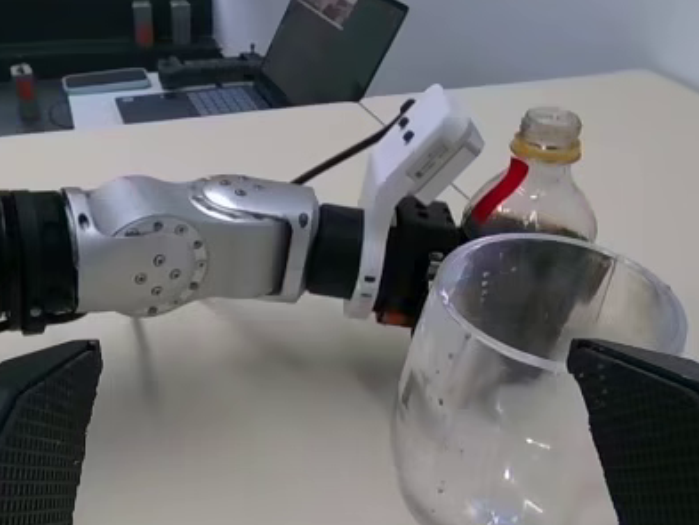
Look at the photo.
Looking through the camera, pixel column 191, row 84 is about 97.2 cm away.
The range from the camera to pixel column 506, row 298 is 20.8 cm.
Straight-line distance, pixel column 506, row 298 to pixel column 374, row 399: 18.2 cm.
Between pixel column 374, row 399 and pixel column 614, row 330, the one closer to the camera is pixel column 614, row 330.
